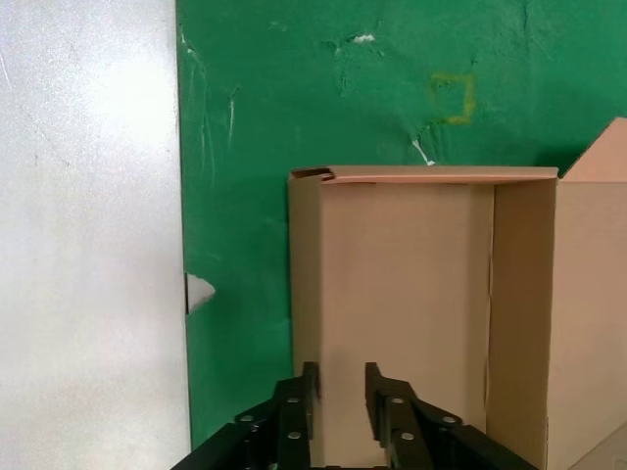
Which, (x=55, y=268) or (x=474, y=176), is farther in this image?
(x=474, y=176)

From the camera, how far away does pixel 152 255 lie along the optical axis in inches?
9.05

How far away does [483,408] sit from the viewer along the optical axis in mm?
329

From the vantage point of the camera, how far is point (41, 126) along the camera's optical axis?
20.5 centimetres

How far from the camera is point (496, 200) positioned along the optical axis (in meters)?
0.308

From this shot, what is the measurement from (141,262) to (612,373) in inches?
14.49

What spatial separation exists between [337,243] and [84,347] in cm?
16.8

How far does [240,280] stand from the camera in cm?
24.8

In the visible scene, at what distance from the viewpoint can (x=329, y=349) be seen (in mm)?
271

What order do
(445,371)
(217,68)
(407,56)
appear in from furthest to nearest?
(445,371)
(407,56)
(217,68)

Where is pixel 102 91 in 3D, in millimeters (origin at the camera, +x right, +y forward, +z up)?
(-119, 213, 82)

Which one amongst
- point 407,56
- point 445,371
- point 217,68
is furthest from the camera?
point 445,371

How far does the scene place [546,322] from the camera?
0.279 meters

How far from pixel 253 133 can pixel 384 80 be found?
0.330 ft

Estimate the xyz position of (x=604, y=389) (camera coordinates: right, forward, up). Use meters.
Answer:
(0.234, 0.307, -0.123)

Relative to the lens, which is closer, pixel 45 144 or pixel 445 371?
pixel 45 144

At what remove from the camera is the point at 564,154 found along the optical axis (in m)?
0.328

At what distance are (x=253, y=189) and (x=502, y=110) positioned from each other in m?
0.207

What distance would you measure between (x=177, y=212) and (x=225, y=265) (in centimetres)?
4.4

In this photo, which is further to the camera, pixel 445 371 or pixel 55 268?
pixel 445 371

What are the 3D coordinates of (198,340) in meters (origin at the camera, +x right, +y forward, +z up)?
(-0.074, 0.243, -0.065)

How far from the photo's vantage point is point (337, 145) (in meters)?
0.260

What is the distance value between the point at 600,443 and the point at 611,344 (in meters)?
0.083
